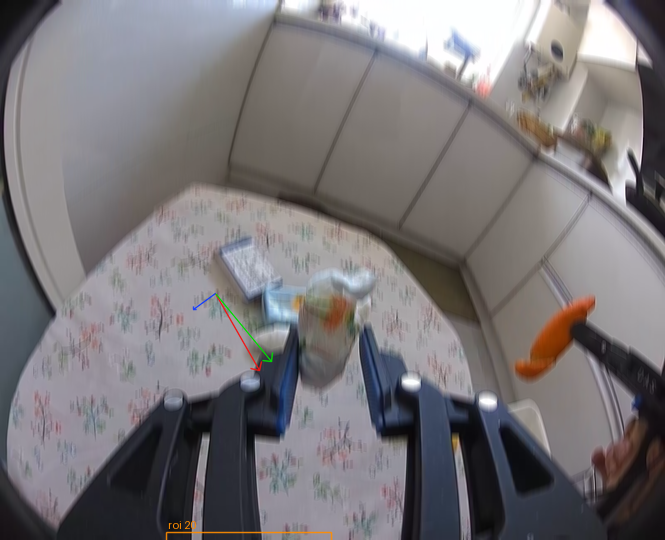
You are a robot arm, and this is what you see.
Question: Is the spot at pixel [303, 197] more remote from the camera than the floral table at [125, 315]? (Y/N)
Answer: Y.

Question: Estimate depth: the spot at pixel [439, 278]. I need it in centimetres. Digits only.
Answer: 109.6

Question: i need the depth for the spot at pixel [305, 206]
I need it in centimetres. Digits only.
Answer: 107.0

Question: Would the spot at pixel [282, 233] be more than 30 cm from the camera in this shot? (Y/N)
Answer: Y.

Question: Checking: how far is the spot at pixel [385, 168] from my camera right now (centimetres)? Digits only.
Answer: 94.1

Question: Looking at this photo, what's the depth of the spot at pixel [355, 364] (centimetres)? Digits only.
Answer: 31.8

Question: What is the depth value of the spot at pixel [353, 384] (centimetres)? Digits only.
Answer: 29.5

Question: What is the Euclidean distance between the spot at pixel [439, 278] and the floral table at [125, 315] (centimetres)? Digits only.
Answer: 113.6

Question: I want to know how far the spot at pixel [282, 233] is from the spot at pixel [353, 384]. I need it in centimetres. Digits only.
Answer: 27.3

